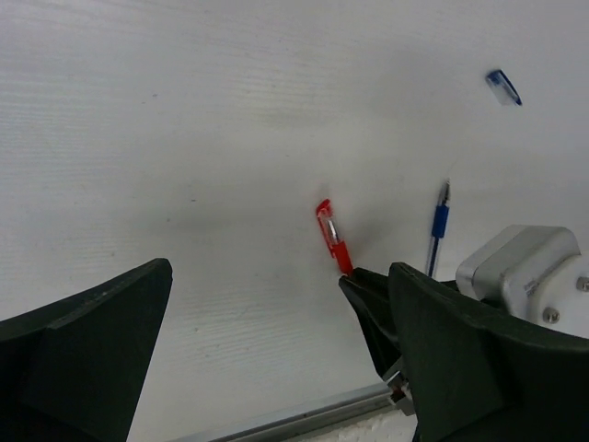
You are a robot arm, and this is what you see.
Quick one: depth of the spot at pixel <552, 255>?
Its depth is about 4.8 inches.
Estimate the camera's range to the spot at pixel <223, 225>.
Depth: 9.5 inches.
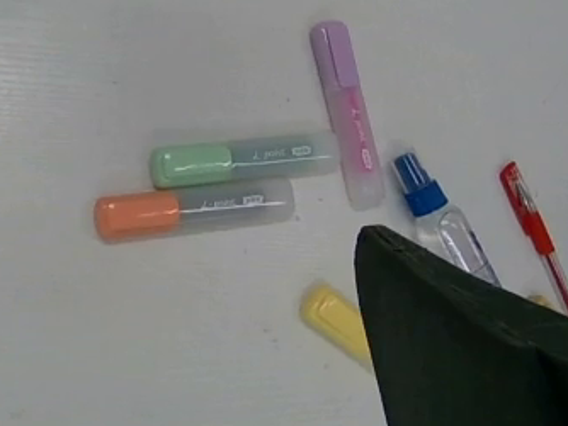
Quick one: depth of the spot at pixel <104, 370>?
Its depth is about 14.0 inches.
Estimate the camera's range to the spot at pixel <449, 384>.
Depth: 4.2 inches.
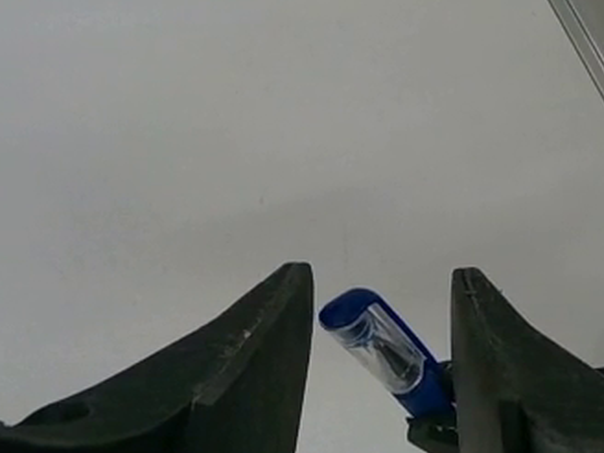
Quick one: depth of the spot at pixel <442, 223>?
Its depth is about 20.9 inches.
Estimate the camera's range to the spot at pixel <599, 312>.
Depth: 22.0 inches.
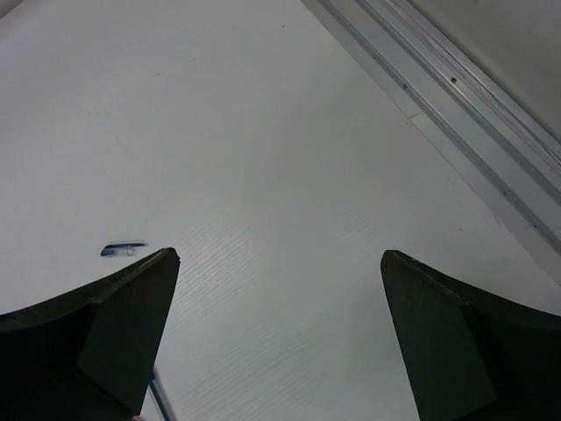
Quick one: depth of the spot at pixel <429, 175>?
Its depth is about 12.4 inches.
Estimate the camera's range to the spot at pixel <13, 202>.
Depth: 16.1 inches.
